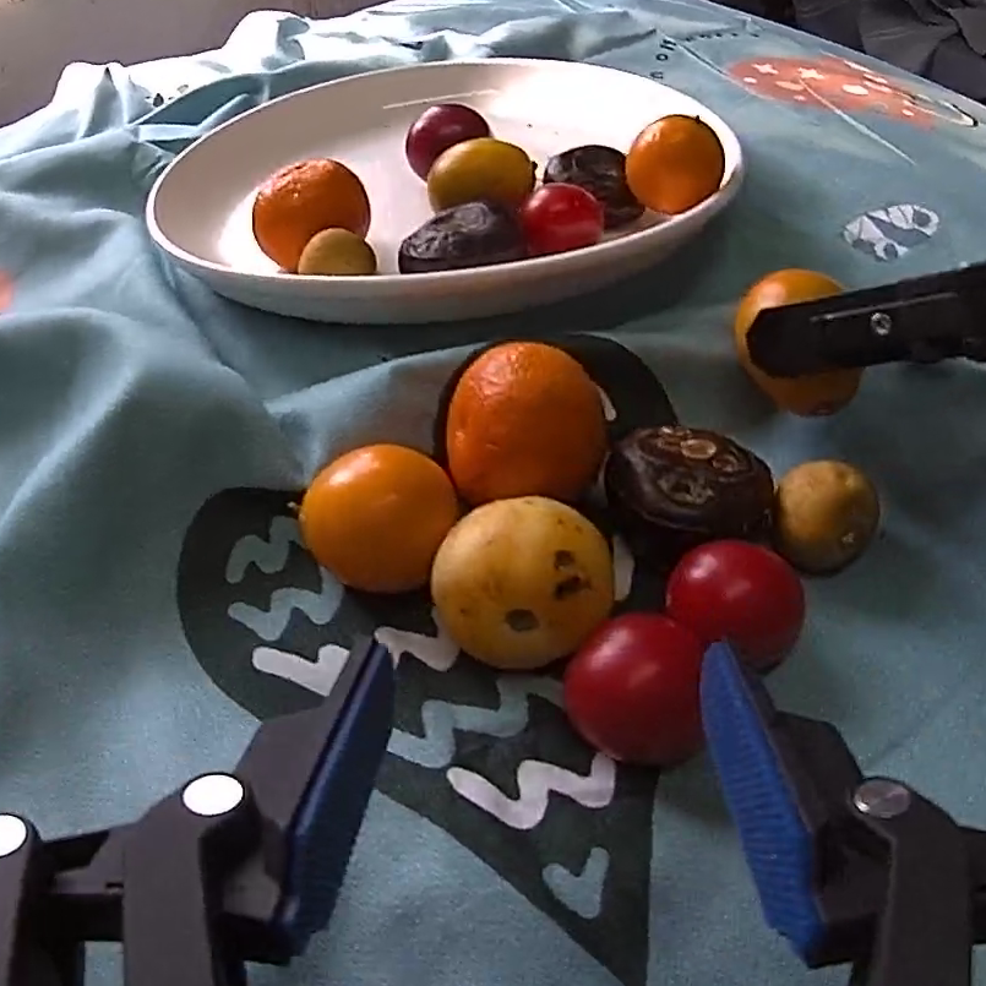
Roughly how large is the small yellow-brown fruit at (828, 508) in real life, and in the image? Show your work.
Physical span ≈ 2.8 cm
Edge pixels: (828, 459), (828, 575)
Apparent span = 575 - 459 = 116 px
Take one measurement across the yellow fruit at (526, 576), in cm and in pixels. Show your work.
Physical span ≈ 3.8 cm
Edge pixels: (458, 647), (584, 517)
Apparent span = sqrt((584 - 458)^2 + (647 - 517)^2) = 181 px
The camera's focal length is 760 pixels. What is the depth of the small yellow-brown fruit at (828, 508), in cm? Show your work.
Distance = focal length * physical span / apparent span = 760 * 2.8 / 116 = 18.3 cm
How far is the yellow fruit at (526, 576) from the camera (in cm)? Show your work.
Distance = focal length * physical span / apparent span = 760 * 3.8 / 181 = 16.0 cm
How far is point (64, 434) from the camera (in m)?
0.198
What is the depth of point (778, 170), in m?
0.328
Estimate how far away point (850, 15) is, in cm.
96.1
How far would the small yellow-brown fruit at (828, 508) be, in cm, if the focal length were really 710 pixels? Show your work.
Distance = focal length * physical span / apparent span = 710 * 2.8 / 116 = 17.1 cm
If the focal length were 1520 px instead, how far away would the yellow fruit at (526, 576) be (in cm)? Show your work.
Distance = focal length * physical span / apparent span = 1520 * 3.8 / 181 = 31.9 cm
